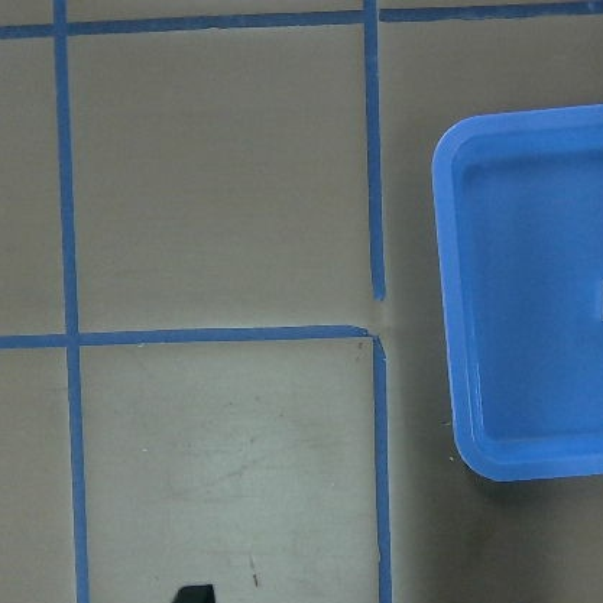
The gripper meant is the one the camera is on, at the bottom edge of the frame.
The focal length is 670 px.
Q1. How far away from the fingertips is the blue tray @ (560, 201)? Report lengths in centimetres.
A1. 41.1 cm

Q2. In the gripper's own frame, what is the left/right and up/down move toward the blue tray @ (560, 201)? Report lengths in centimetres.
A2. 13.1 cm to the right / 13.3 cm up

